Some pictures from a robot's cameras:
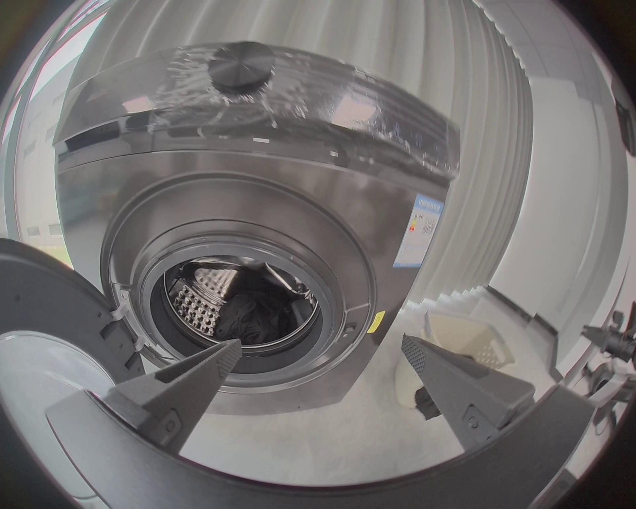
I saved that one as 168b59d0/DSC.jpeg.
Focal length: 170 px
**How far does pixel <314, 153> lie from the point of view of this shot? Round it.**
Approx. 15 cm

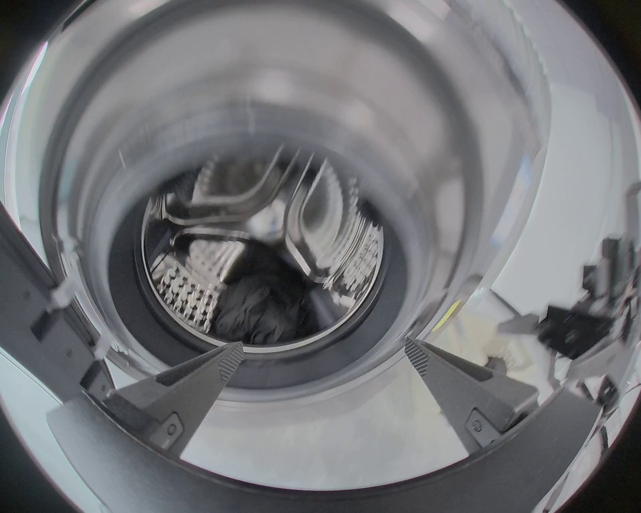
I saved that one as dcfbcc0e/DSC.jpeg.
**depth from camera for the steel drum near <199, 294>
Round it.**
Approx. 35 cm

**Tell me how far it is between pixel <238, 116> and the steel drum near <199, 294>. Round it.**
Approx. 41 cm

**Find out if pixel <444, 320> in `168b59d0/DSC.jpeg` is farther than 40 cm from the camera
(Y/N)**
Y

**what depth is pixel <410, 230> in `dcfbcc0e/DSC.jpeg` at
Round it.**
Approx. 12 cm

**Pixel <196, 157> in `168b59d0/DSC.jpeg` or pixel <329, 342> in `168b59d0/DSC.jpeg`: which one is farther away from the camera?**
Pixel <329, 342> in `168b59d0/DSC.jpeg`

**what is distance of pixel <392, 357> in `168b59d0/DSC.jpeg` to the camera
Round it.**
Approx. 72 cm

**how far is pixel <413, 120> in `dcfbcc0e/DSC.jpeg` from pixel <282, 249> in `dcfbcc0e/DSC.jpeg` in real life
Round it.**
Approx. 38 cm

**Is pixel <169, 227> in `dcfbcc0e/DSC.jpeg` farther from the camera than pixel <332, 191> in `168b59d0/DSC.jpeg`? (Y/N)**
Y

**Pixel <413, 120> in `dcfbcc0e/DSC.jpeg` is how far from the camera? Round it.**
Approx. 8 cm

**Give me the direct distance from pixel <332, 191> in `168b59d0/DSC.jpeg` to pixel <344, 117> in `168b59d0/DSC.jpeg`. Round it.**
Approx. 7 cm

